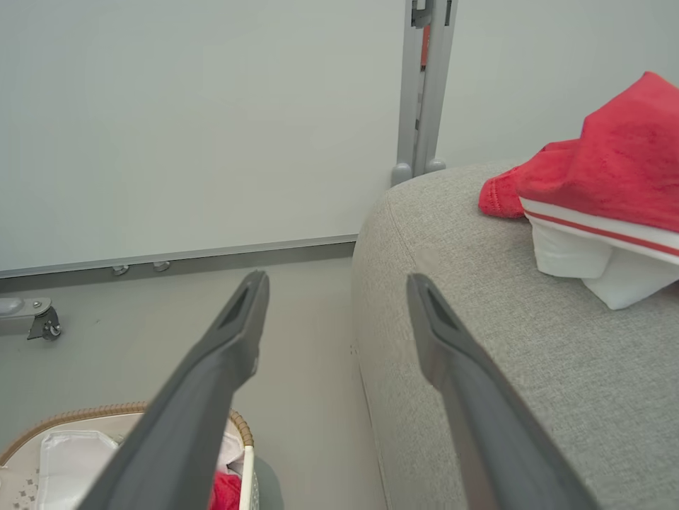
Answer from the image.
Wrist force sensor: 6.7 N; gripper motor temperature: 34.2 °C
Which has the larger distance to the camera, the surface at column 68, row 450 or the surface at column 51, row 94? the surface at column 51, row 94
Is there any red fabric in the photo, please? Yes, there is.
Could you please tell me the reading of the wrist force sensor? 6.7 N
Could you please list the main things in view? Gripper fingers, sofa, clothing, basket, whiteboard-like panels, floor
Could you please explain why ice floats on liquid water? Ice floats because it is less dense than liquid water.
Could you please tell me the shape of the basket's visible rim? Curved and rounded
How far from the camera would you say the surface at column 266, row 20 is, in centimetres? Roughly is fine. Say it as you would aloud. fifty-one centimetres
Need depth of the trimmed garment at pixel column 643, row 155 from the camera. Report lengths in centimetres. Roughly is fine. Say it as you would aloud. nineteen centimetres
